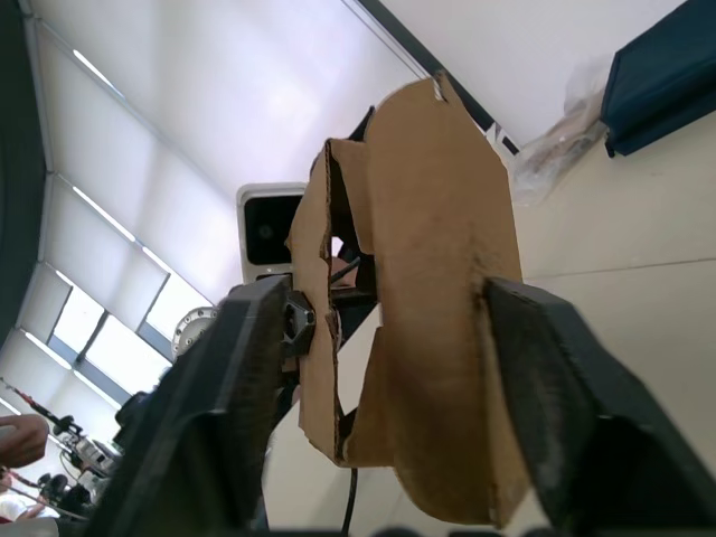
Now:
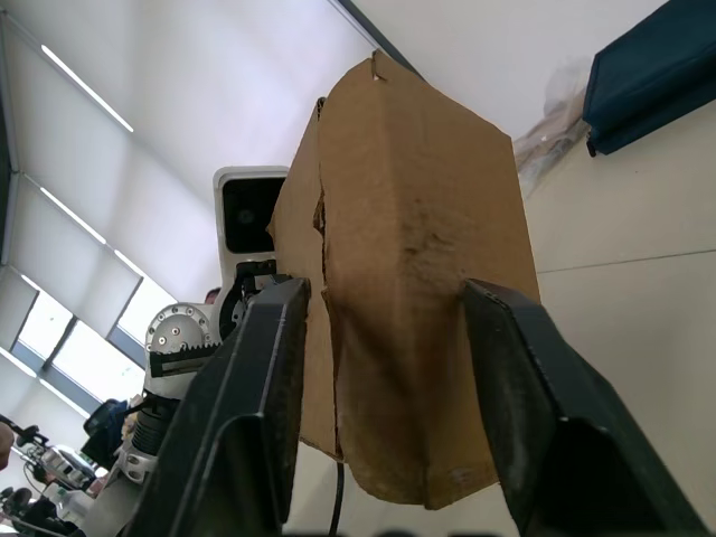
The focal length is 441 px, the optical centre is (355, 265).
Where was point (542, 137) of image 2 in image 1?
[560, 137]
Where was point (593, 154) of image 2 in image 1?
[611, 155]
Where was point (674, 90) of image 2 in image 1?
[693, 90]
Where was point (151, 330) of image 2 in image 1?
[178, 332]
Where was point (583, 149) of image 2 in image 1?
[602, 149]
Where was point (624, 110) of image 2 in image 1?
[642, 111]
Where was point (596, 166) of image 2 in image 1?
[614, 166]
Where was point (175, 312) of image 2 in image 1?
[200, 315]
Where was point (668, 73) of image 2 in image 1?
[687, 73]
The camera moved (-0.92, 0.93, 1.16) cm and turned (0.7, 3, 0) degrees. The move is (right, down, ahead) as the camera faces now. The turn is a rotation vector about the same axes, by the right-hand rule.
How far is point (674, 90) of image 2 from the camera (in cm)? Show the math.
Same point in image 1: (693, 90)
Lens distortion: too large to triangulate
Depth by eye ≈ 44.5 cm
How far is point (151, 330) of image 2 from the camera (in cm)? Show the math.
Same point in image 1: (178, 332)
Lens distortion: small
Without the rotation = (178, 332) rotated by (-0.7, -3, 0) degrees = (150, 339)
Shift in y = 339 - 330 = 9 px, too small to triangulate
Depth by eye ≈ 32.1 cm
